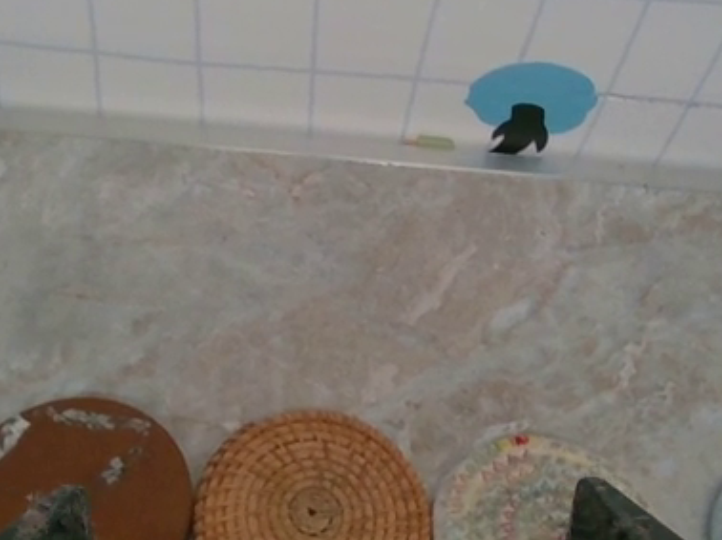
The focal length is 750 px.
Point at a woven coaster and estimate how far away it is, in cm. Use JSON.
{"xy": [310, 514], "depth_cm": 33.9}
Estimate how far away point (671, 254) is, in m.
0.47
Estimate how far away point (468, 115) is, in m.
0.54
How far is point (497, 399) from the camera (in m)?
0.39
